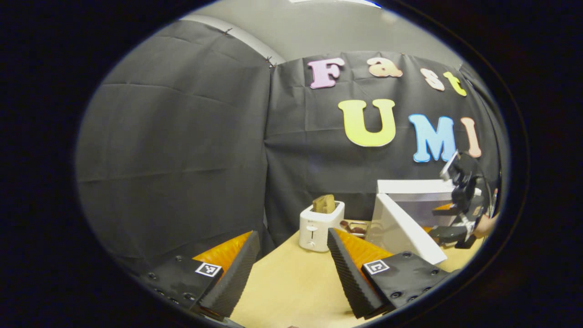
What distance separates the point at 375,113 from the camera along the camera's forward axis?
0.71 metres

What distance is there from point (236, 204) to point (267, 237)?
1.371ft

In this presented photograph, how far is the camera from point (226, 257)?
8.1cm

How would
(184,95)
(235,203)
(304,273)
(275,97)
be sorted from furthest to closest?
(275,97)
(235,203)
(184,95)
(304,273)

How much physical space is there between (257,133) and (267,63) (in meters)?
0.84

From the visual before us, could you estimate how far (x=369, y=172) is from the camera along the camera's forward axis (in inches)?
28.62

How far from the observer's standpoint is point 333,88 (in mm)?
827

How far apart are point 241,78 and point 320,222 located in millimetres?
1025

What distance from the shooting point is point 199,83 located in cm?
52.0

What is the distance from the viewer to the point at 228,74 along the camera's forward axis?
2.201 feet

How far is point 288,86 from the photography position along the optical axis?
3.158ft

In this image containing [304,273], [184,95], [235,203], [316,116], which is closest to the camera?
[304,273]

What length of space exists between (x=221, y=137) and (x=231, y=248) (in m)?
0.70

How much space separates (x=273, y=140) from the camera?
3.098 ft

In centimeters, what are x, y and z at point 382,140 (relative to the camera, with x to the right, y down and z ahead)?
(50.9, -16.8, 68.9)

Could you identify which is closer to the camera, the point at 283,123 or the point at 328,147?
the point at 328,147

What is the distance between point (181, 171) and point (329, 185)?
2.499 feet

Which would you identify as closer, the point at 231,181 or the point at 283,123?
the point at 231,181

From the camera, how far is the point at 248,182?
0.81 m

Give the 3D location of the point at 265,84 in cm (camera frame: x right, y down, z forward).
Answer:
(-20.5, -74.2, 96.2)

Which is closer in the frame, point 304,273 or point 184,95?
point 304,273

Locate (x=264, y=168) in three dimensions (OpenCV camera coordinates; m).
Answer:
(-0.178, 0.013, 0.932)

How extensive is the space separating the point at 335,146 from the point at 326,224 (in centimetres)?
51.5
